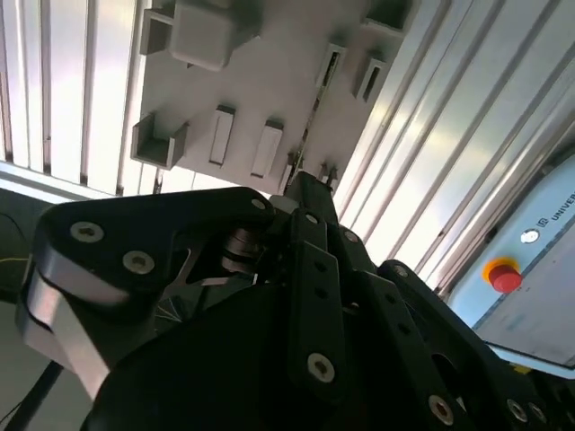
The segment joining the surface at column 565, row 197 and the ram located at column 312, row 118 has a length of 25.2cm.
The segment joining the surface at column 410, row 145 and the red button located at column 506, row 276 has a length of 16.7cm.
The segment joining the surface at column 78, row 27 and the surface at column 236, row 37 has a length of 20.5cm.
The segment joining the surface at column 346, row 47 and the surface at column 533, row 34 has a length of 16.0cm.
The red button located at column 506, row 276 has a depth from the camera of 36.2cm.
From the lens, the ram located at column 312, row 118 is about 33.2cm away.
In this image, the depth of the surface at column 78, row 27 is roughly 30.8cm.
